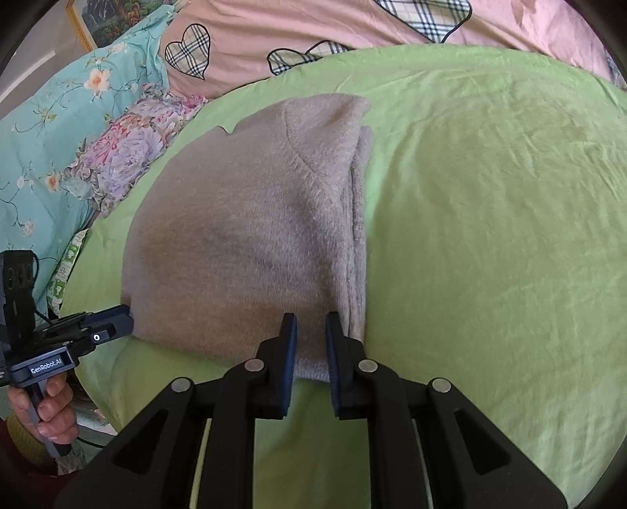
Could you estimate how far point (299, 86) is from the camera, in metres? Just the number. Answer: 0.374
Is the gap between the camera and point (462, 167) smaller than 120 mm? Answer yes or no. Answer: no
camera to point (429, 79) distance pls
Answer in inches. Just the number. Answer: 10.2
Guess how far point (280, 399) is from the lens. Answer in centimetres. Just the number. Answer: 6.7
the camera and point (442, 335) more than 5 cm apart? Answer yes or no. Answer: yes
